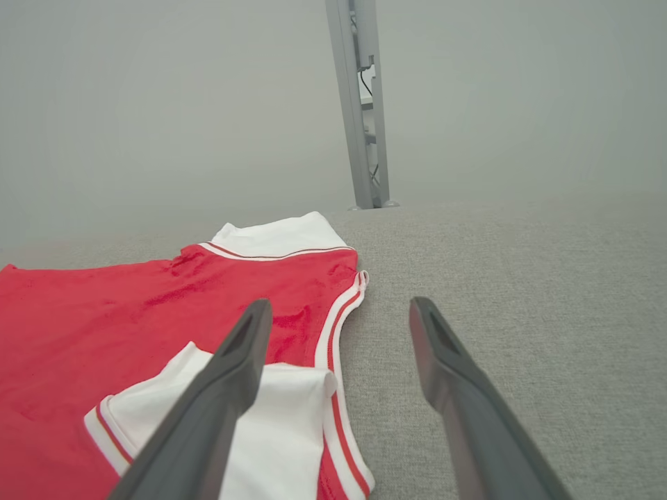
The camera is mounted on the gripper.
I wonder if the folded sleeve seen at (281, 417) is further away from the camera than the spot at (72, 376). No
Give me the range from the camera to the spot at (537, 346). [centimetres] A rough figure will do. 21cm or so.
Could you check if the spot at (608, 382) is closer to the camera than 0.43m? Yes
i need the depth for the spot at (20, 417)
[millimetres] Approximately 220mm.
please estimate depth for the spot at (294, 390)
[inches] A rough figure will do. It's 7in away.
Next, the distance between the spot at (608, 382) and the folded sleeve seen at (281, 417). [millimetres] I'd say 173mm.
